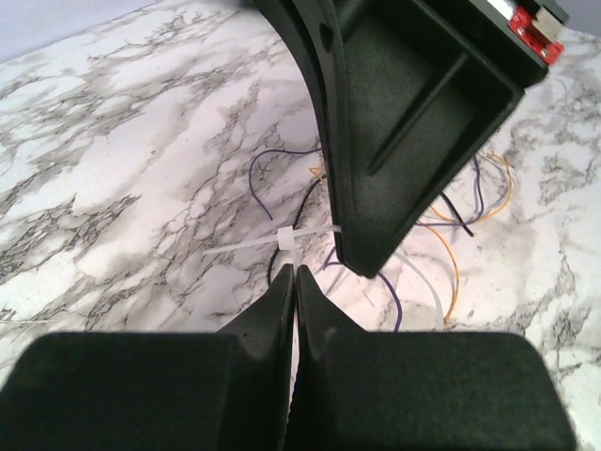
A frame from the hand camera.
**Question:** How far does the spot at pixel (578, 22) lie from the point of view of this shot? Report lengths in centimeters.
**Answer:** 54.9

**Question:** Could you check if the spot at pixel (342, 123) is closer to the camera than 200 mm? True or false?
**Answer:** True

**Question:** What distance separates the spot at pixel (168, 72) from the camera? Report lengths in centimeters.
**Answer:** 43.4

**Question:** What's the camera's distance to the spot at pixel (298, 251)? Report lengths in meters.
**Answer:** 0.282

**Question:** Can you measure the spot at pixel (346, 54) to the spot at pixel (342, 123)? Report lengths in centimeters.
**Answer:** 2.4

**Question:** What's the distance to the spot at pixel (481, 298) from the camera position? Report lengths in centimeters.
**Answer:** 25.7

